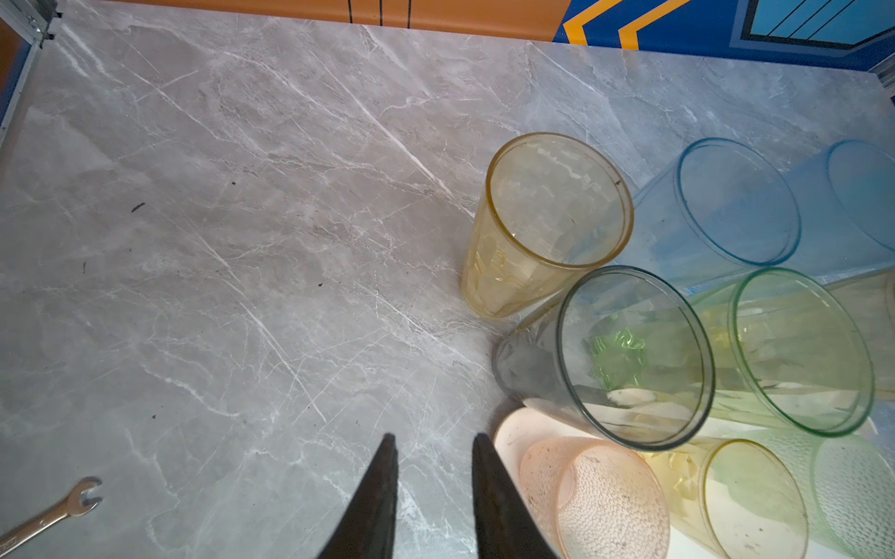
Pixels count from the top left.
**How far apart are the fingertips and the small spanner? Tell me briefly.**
The small spanner is 29.1 cm away.

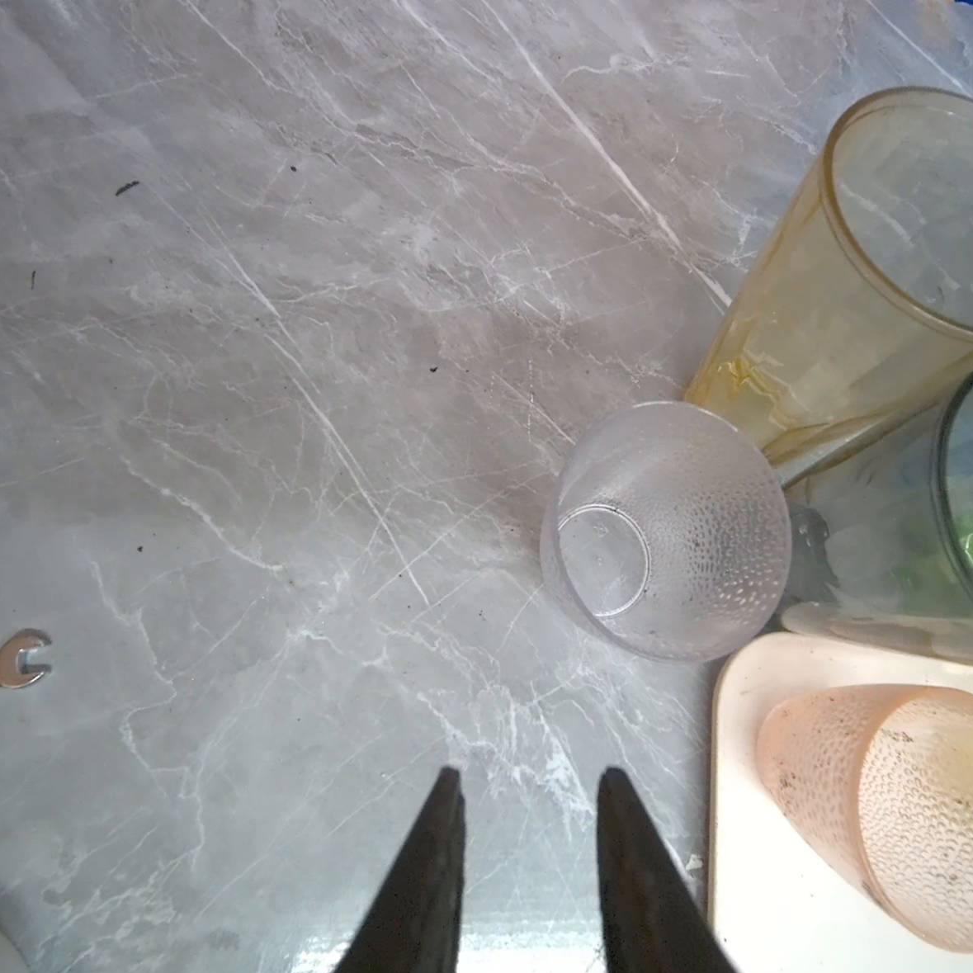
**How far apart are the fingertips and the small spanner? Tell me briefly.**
The small spanner is 24.7 cm away.

